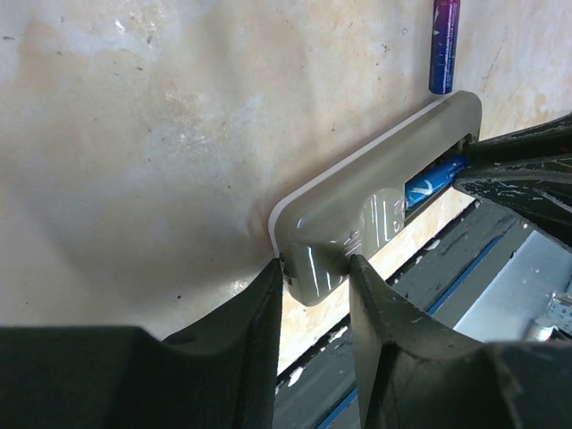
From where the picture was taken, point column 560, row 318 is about 678 mm away.
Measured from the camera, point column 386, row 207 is 155 mm away.
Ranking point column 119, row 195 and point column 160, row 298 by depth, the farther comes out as point column 160, row 298.
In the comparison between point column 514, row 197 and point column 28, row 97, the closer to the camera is point column 28, row 97.
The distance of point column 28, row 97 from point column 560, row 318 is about 851 mm.
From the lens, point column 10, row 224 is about 92 mm away.
